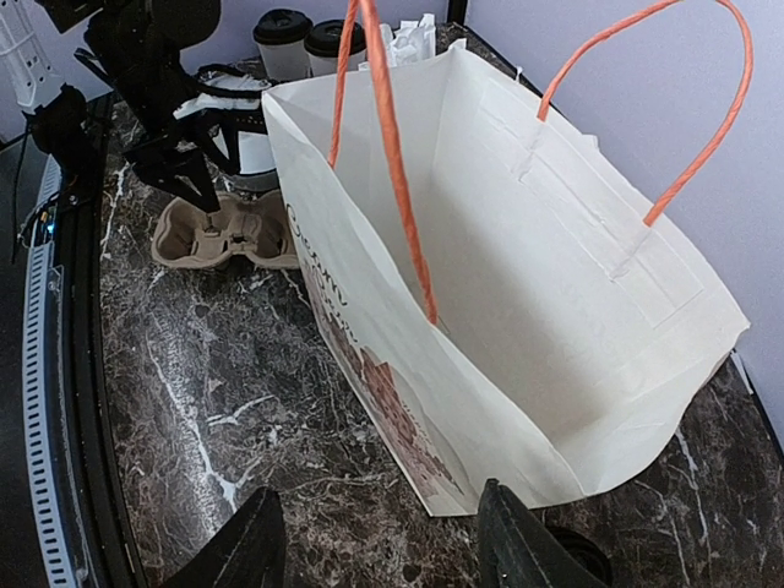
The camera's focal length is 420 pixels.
- The open bag at x=515, y=270 - right of the hand or not?
- yes
- How far ahead, along the approach direction, is the open bag at x=515, y=270 from the gripper fingers? Roughly is fine.
- about 177 mm
